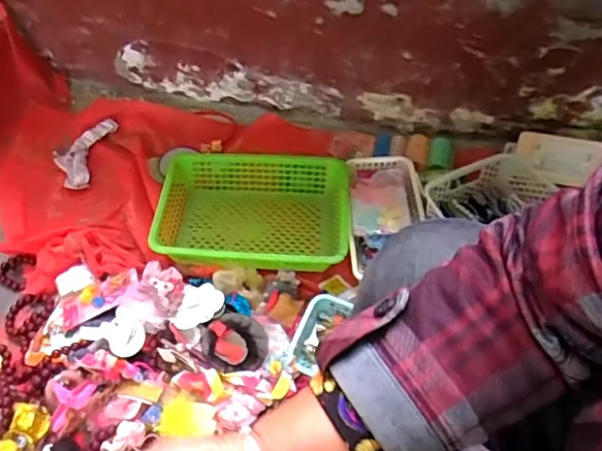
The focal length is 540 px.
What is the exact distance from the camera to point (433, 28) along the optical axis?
0.971 meters

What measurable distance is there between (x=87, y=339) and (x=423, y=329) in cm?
64.6

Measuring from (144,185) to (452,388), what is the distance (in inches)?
33.14

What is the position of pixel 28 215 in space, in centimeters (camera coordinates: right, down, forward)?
(-54.5, -1.9, 104.7)

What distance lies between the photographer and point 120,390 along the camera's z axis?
0.775 metres

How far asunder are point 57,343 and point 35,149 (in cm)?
50.0

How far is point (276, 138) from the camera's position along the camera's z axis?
1.138 m

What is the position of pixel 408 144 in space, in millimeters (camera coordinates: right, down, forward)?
(214, -161, 1134)

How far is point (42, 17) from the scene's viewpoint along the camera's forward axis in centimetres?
115.6

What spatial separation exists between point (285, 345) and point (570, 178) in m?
0.598

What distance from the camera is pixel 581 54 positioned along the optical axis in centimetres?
94.2

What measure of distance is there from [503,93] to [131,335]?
777 mm

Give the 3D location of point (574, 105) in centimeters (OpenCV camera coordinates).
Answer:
(47.5, -20.7, 101.7)

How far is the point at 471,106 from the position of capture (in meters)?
1.079

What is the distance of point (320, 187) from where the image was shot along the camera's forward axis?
41.05 inches

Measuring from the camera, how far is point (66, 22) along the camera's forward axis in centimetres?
115.3

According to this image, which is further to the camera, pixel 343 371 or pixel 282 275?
pixel 282 275

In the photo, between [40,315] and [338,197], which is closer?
[40,315]

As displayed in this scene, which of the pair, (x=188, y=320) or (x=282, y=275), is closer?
(x=188, y=320)

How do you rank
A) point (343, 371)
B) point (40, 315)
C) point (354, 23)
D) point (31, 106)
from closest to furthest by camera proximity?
point (343, 371)
point (40, 315)
point (354, 23)
point (31, 106)

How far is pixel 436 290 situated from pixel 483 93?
814mm

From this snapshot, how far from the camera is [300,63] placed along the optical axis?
43.10 inches

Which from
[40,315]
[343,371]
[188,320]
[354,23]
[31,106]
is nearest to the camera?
[343,371]
